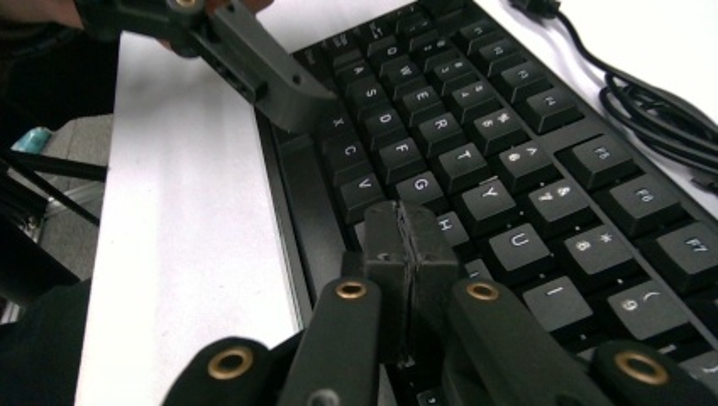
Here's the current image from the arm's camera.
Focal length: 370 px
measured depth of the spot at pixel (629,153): 12.1 cm
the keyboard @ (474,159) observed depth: 13.4 cm
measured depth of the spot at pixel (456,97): 15.3 cm
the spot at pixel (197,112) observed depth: 21.8 cm
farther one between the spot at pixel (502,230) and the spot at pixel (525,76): the spot at pixel (525,76)
